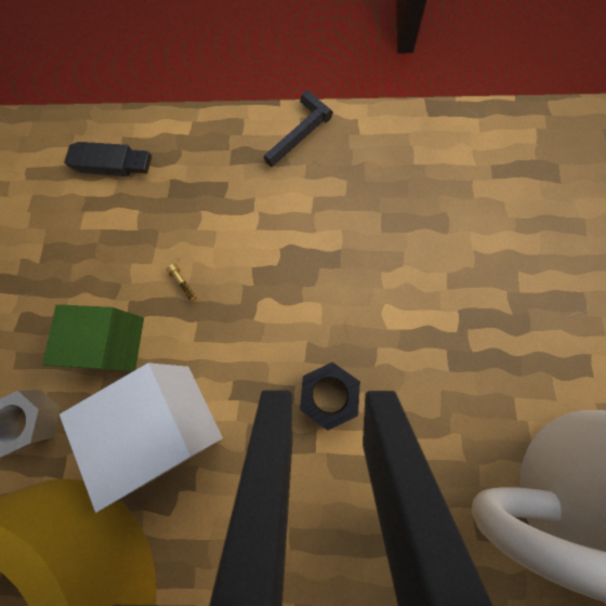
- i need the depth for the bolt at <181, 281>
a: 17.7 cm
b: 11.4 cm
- a
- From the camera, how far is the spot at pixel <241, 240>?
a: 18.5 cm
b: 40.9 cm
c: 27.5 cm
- a
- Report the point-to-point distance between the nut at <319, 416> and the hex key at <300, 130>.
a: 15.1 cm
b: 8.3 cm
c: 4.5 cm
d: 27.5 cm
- a
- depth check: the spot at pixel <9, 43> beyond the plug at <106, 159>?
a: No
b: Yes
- b
